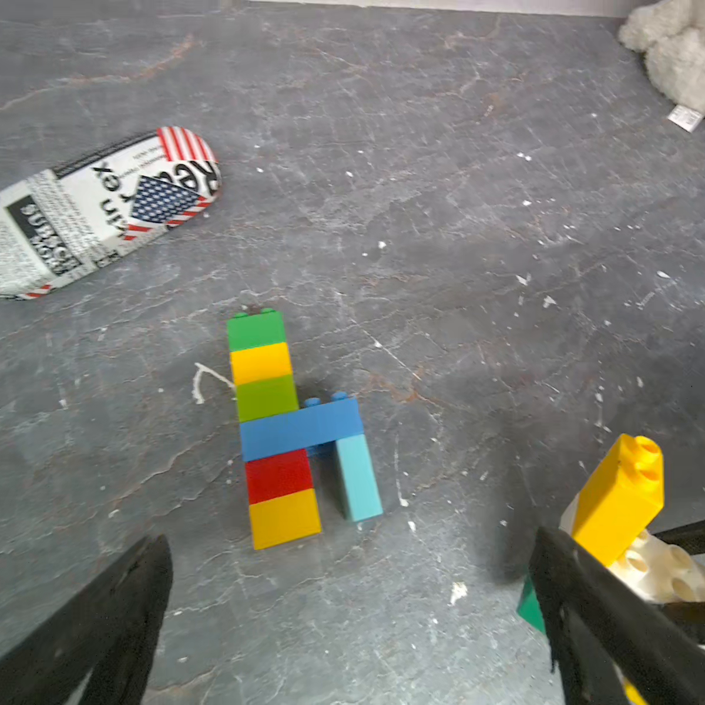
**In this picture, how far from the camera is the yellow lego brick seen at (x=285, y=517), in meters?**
0.190 meters

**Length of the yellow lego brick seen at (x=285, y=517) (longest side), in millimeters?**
32 millimeters

